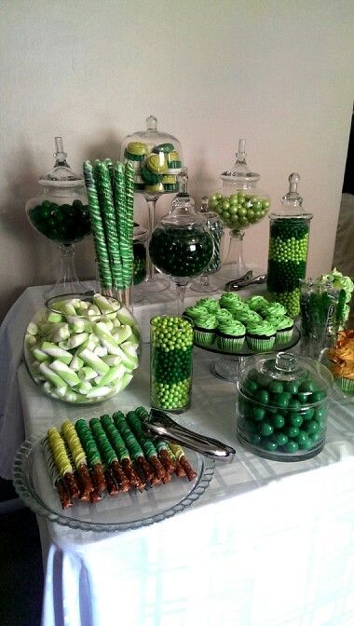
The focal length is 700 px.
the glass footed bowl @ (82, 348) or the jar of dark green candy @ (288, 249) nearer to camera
The glass footed bowl
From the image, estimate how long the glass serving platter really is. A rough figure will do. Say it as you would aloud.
One foot
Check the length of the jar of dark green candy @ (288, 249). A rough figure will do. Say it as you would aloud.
One foot
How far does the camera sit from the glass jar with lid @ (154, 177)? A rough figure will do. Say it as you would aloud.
Six feet
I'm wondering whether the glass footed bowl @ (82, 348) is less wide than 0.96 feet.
Yep
